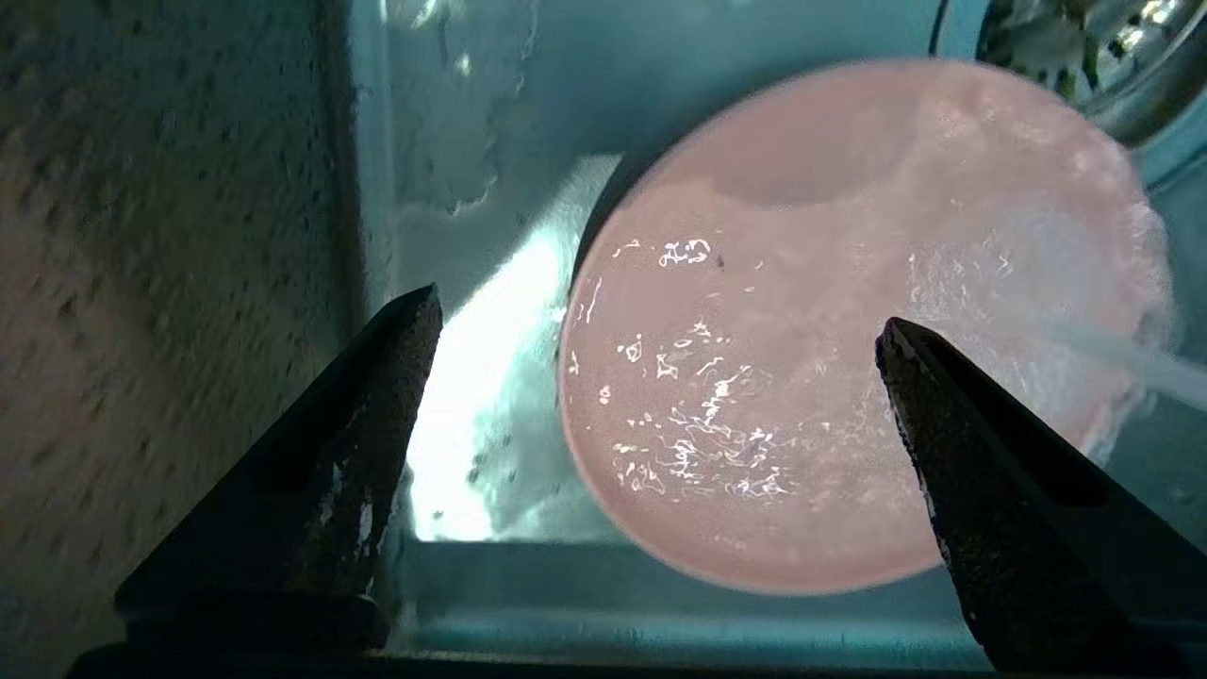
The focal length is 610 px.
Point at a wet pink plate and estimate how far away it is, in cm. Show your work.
Pixel: (902, 190)
Endpoints: (598, 502), (1108, 138)
Apparent size = sqrt((1108 - 598)^2 + (502 - 138)^2) = 627 px
Physical size ≈ 19.0 cm
Distance = focal length * physical size / apparent size = 610 * 19.0 / 627 = 18.5 cm
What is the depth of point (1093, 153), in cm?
17.3
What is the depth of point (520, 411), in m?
0.23
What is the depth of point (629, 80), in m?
0.18
